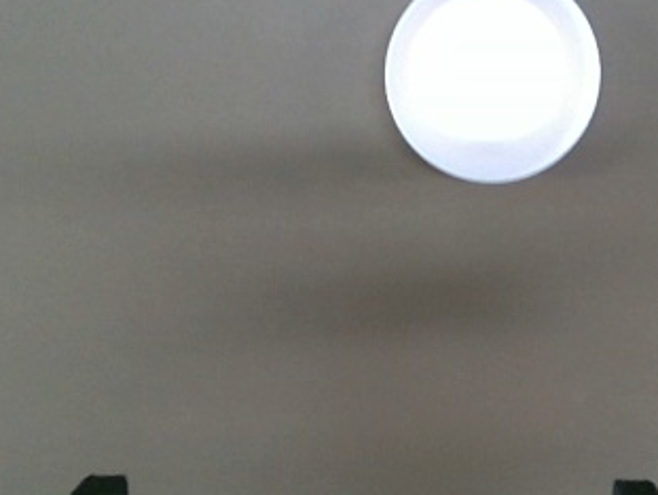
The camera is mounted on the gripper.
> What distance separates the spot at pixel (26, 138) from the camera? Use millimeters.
520 mm
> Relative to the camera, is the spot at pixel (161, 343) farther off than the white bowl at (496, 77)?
yes
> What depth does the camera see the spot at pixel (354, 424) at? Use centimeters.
56 cm
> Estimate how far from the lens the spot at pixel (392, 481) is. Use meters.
0.57 m
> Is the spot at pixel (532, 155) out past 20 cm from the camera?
yes
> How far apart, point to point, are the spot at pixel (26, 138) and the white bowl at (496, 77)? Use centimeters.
29 cm
